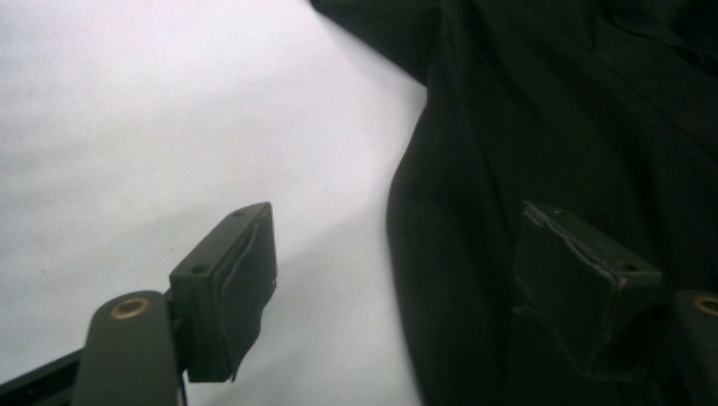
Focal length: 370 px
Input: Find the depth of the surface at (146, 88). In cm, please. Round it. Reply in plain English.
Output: In camera coordinates, the surface at (146, 88) has a depth of 15 centimetres.
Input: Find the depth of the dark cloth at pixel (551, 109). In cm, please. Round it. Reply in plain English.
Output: In camera coordinates, the dark cloth at pixel (551, 109) has a depth of 17 centimetres.
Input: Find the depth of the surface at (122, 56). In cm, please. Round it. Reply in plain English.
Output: In camera coordinates, the surface at (122, 56) has a depth of 15 centimetres.
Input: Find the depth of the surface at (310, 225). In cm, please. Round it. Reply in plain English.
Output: In camera coordinates, the surface at (310, 225) has a depth of 14 centimetres.
